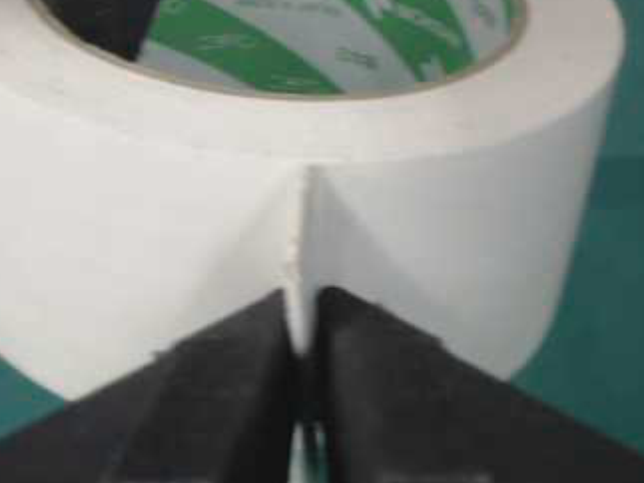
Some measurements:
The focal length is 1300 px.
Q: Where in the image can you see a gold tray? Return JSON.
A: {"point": null}
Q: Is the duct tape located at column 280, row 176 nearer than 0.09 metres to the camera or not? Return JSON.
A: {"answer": false}
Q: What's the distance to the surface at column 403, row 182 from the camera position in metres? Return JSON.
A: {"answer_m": 0.173}
